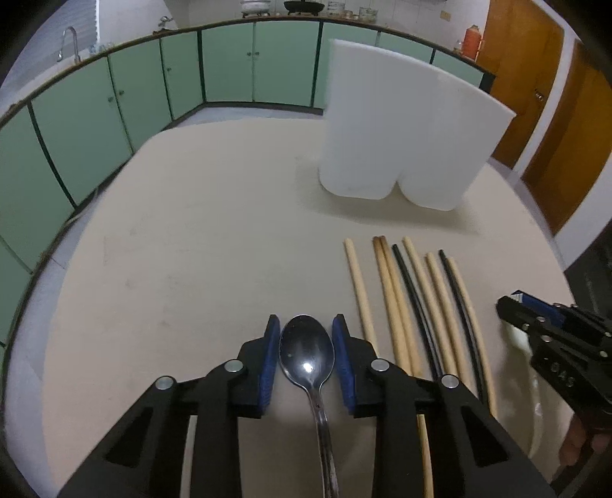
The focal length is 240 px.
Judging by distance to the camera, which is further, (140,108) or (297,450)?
(140,108)

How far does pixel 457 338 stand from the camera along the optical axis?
0.121 meters

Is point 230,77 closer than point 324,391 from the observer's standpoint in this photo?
No

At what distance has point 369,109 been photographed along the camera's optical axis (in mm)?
127

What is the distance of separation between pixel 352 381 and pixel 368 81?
0.159 m

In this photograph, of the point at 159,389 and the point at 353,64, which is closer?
the point at 159,389

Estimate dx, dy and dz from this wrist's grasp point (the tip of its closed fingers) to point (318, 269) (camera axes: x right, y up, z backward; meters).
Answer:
(0.008, 0.029, -0.016)

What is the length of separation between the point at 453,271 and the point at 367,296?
79mm

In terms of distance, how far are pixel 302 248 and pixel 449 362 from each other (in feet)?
0.394

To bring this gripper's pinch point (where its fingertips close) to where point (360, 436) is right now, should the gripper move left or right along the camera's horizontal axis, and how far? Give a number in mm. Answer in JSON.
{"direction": "right", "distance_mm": 28}

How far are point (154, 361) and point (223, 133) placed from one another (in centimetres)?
25.2

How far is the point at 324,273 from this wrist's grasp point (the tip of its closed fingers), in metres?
0.033

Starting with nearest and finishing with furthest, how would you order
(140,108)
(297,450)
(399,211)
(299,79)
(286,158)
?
(297,450) < (399,211) < (286,158) < (140,108) < (299,79)

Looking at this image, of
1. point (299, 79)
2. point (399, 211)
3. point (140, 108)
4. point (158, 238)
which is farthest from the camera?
point (299, 79)

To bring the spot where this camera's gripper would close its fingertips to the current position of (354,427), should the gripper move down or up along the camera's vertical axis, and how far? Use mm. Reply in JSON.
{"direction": "down", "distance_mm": 49}

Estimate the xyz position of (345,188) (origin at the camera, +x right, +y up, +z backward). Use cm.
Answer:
(3.3, 6.0, -18.7)

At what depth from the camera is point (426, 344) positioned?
0.403 feet

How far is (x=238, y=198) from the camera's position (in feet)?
0.583

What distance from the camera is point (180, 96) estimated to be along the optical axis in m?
1.238

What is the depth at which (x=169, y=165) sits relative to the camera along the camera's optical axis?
202mm

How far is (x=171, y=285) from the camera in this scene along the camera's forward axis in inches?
5.13

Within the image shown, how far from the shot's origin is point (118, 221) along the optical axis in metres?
0.155

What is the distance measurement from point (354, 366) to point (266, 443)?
0.199 ft

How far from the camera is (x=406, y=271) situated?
0.149 metres

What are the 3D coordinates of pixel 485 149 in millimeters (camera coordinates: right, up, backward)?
(150, 93, -138)

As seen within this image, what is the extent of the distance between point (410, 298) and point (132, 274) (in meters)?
0.189

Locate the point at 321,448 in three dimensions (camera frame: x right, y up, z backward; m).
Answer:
(0.007, -0.088, -0.085)
